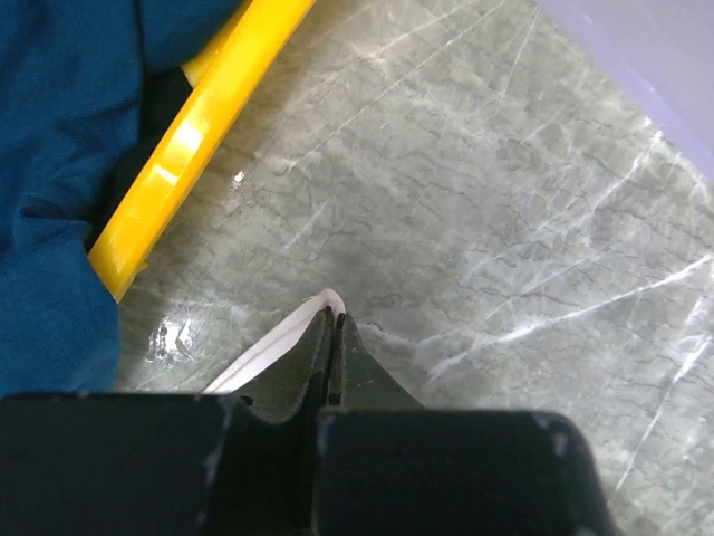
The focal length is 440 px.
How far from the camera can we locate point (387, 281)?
7.86 inches

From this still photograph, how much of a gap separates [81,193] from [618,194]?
22.5cm

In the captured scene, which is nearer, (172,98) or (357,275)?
(172,98)

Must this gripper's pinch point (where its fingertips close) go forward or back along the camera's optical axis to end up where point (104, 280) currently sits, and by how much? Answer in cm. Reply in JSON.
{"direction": "back", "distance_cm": 2.9}

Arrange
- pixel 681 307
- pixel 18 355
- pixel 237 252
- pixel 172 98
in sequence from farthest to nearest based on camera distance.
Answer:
pixel 681 307 > pixel 237 252 > pixel 172 98 > pixel 18 355

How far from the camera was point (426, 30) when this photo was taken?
0.594ft

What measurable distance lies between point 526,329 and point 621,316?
0.179 feet

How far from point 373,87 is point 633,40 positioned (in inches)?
4.71

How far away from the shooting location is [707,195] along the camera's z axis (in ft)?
0.720

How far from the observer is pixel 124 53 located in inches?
5.69

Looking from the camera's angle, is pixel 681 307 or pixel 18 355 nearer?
pixel 18 355

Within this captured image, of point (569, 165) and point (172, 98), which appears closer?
point (172, 98)

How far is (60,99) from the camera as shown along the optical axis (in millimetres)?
141

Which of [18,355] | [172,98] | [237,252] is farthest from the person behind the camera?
[237,252]

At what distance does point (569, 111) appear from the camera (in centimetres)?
19.8

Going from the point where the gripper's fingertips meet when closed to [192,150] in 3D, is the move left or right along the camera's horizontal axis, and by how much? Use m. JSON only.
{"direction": "left", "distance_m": 0.038}

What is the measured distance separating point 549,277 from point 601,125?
0.075m

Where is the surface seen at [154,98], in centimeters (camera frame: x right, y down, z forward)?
(-7.4, -6.3, 15.9)

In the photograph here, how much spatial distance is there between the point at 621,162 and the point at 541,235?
0.172 ft

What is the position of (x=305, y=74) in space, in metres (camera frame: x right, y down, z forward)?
(-0.020, -0.080, 0.176)

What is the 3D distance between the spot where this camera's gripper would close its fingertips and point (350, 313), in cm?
5.0

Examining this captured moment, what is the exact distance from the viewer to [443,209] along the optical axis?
0.648 feet

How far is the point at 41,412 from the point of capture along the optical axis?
0.033 meters

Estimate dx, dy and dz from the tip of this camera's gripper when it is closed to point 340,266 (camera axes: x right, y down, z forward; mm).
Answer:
(-1, -20, 45)

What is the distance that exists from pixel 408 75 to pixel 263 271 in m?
0.104

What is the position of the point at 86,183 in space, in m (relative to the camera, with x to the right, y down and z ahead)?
(-0.080, -0.026, 0.129)

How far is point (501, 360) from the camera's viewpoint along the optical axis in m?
0.218
